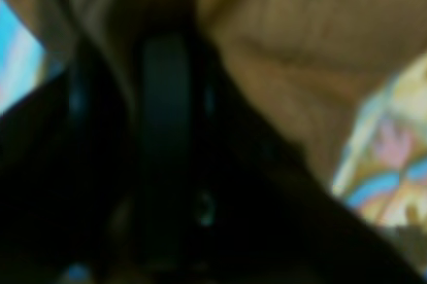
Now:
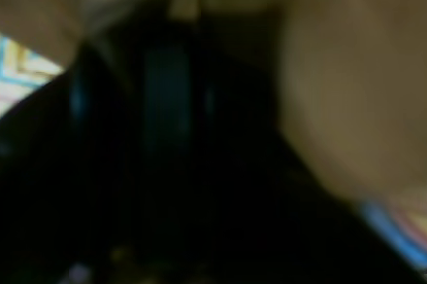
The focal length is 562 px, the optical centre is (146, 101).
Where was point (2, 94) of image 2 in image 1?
hidden
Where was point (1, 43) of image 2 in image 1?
hidden
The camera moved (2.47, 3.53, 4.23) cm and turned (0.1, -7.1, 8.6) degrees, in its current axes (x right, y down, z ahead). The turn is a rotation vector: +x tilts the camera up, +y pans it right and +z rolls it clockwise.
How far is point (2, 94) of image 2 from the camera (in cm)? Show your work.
Match in image 1: hidden, so can't triangulate
Depth by eye: about 10.7 cm
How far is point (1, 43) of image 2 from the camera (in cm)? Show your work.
Match in image 1: hidden, so can't triangulate
Depth by eye: about 10.1 cm
